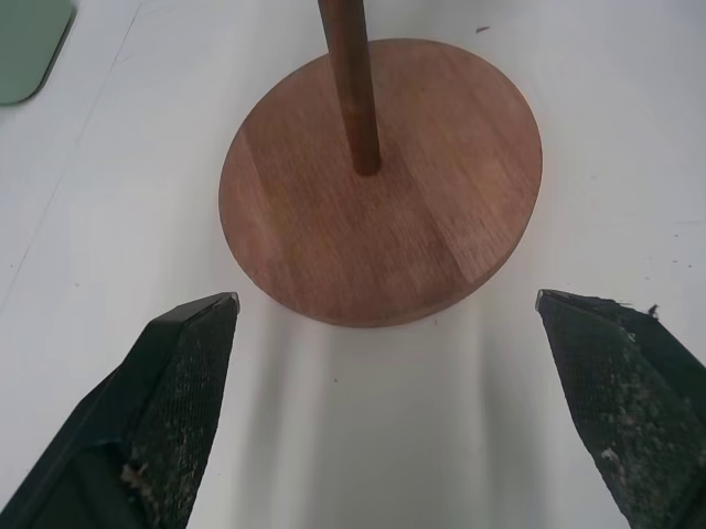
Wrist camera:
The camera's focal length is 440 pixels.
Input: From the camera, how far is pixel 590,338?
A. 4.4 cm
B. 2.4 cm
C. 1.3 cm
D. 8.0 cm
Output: D
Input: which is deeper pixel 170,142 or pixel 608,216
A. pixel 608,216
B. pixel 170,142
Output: B
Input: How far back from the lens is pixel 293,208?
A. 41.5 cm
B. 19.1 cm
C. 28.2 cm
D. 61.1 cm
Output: B
